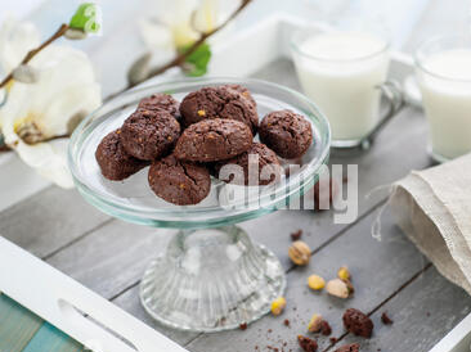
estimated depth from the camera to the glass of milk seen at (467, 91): 0.898 m
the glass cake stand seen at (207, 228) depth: 0.745 m
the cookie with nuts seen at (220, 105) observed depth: 0.753 m
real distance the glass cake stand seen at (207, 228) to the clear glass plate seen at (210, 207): 0.036 m
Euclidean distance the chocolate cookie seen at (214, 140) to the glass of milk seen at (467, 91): 0.265 m
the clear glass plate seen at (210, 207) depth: 0.712 m
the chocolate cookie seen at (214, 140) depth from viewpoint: 0.712 m
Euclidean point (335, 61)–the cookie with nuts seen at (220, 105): 0.195 m
